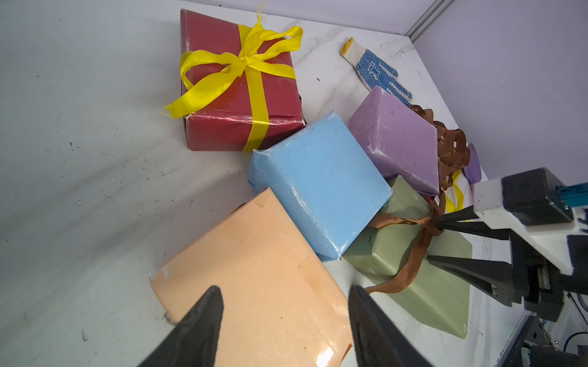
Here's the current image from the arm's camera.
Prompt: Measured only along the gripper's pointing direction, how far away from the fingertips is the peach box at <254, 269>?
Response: It's 7.1cm.

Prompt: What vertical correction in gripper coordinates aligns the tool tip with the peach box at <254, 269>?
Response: Shift 6.4cm down.

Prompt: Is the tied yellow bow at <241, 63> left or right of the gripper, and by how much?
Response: About 5.2cm left, I think.

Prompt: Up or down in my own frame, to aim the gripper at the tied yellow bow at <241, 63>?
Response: Shift up.

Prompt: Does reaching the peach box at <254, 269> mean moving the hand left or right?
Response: Left, I think.

